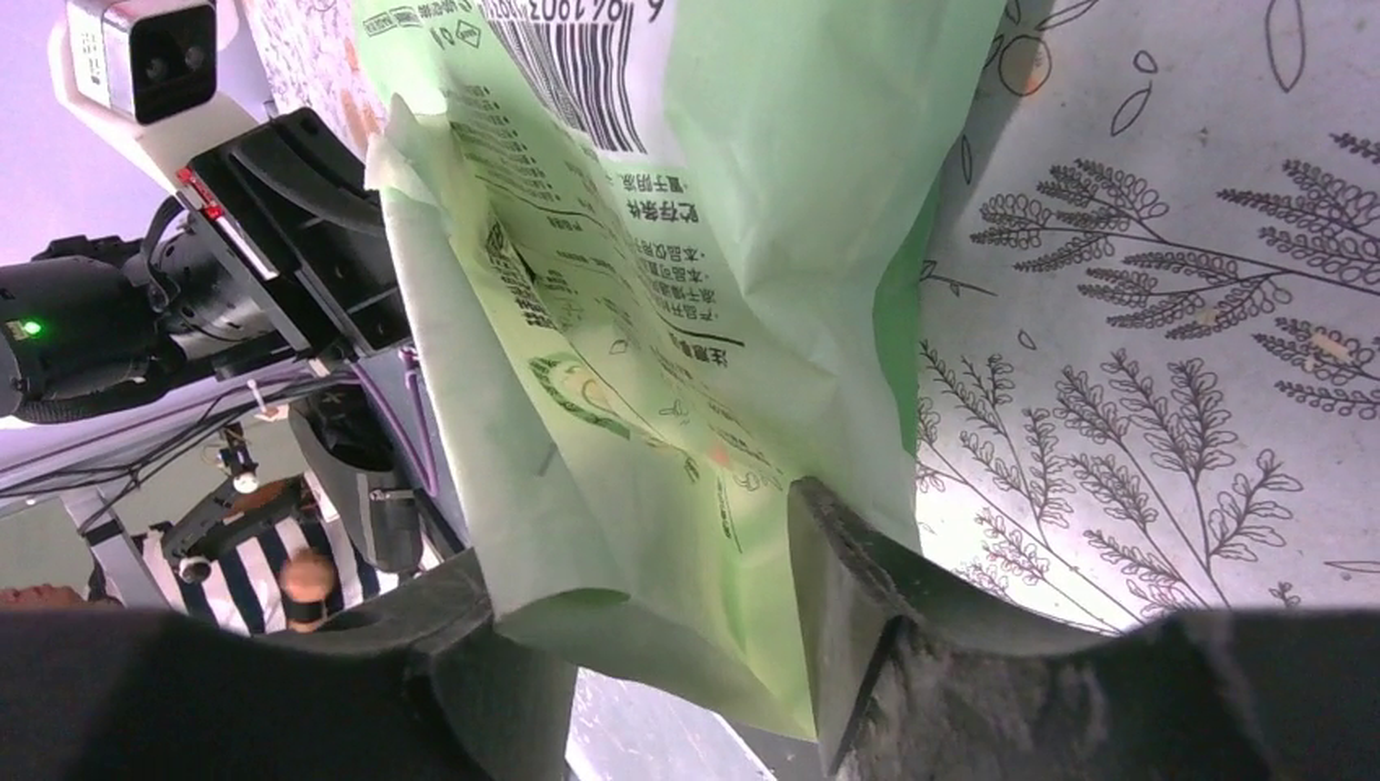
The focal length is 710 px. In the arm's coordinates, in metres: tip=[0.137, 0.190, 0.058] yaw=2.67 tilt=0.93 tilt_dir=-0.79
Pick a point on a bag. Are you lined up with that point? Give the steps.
Bag: pixel (653, 163)
Going straight down, the gripper lands at: (712, 474)
Error right in the image ≈ -0.009 m
Error up in the image ≈ 0.066 m
Image right, in the arm's axes = (cos(yaw), sin(yaw)) = (cos(2.67), sin(2.67)) = (-0.891, 0.454)
Image up, in the arm's axes = (-sin(yaw), cos(yaw)) = (-0.454, -0.891)
Move = error right × image right + error up × image up = -0.009 × (-0.891, 0.454) + 0.066 × (-0.454, -0.891) = (-0.022, -0.063) m
Target = tip + move = (0.137, 0.190) + (-0.022, -0.063) = (0.115, 0.127) m
Length of the move = √((-0.022)² + (-0.063)²) = 0.067 m
Lined up (within 0.02 m)? 0.067 ≥ 0.02, so no
